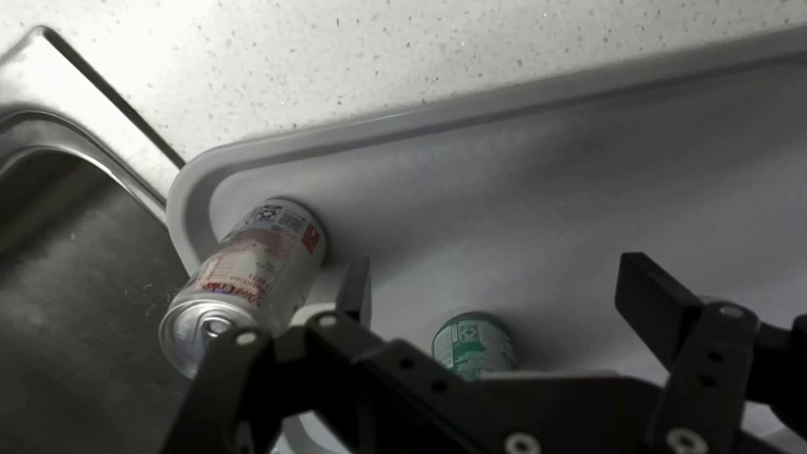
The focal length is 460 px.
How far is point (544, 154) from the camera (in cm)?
27.0
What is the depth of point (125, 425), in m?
0.575
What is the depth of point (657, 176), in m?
0.273
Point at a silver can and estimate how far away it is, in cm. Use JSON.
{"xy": [253, 265], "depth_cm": 22.2}
